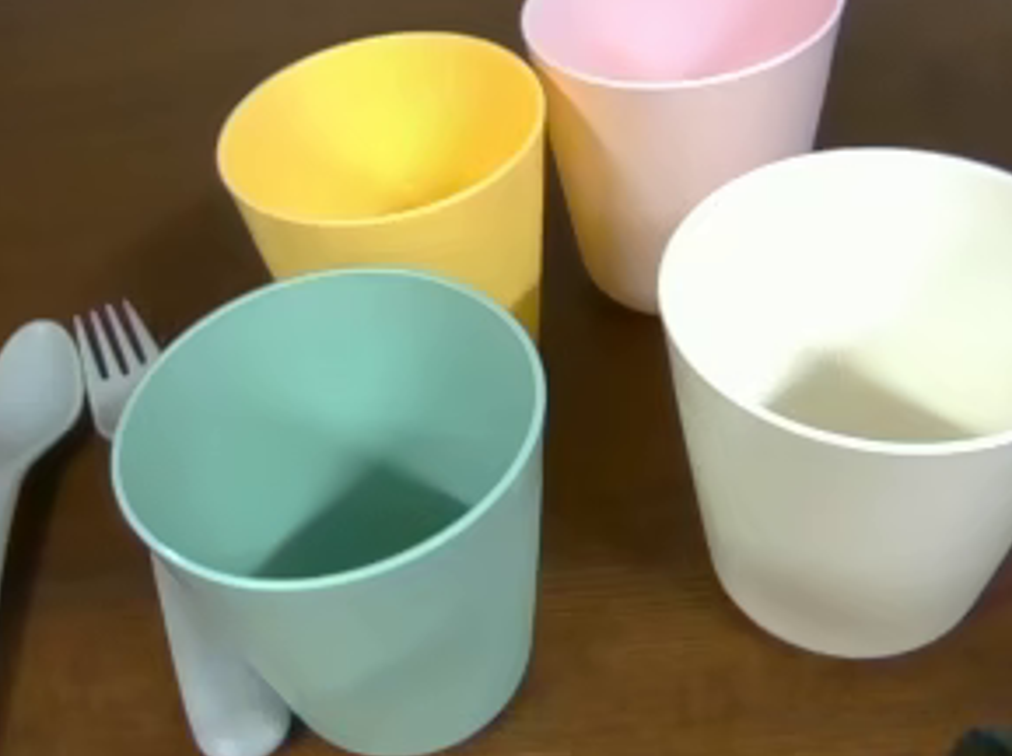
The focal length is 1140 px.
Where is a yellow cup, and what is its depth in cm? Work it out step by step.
Location: (383, 138)
Endpoints: (225, 126), (540, 192)
Size in the image = √((540 - 225)² + (192 - 126)²) = 322 px
Actual size ≈ 7.8 cm
Depth = focal length × actual size / size in the image = 1140 × 7.8 / 322 = 27.6 cm
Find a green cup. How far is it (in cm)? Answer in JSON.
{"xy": [327, 439], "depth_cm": 25.1}
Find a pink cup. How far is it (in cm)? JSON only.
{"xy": [677, 19], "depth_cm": 30.9}
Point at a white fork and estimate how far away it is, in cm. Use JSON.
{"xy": [236, 708], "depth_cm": 25.2}
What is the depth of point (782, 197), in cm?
22.3
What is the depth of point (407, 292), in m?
0.22
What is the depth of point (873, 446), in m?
0.17
